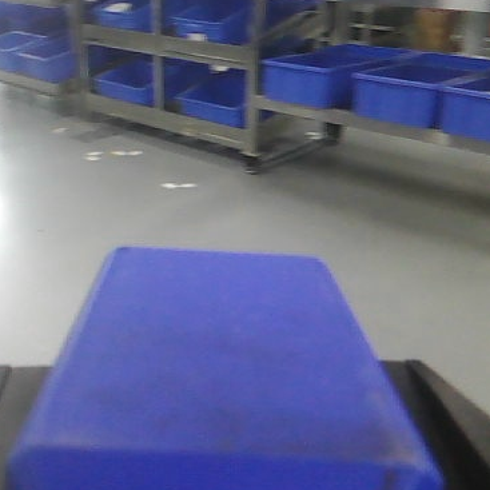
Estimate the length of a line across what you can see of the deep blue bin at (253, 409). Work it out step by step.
Real size ≈ 4.7 cm
Opposite edges: (32, 409), (405, 409)
Size in pixels = 405 - 32 = 373 px
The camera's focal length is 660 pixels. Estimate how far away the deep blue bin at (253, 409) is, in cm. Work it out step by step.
Distance = focal length × real size / size in pixels = 660 × 4.7 / 373 = 8.3 cm
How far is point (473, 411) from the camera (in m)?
0.10
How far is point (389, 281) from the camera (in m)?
2.16
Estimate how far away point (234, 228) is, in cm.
250.5
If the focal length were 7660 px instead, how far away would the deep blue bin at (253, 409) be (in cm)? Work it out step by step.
Distance = focal length × real size / size in pixels = 7660 × 4.7 / 373 = 96.5 cm
